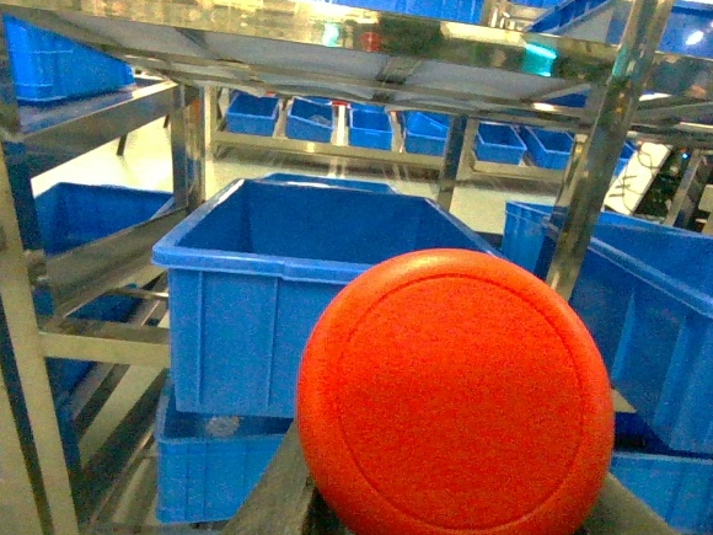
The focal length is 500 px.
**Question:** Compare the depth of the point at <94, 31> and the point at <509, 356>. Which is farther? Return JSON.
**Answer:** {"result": "point at <94, 31>"}

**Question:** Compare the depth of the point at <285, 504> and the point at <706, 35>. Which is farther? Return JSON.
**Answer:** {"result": "point at <706, 35>"}

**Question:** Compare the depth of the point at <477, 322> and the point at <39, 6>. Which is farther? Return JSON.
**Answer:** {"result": "point at <39, 6>"}

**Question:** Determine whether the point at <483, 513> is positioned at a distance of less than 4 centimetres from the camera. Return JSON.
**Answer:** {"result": false}

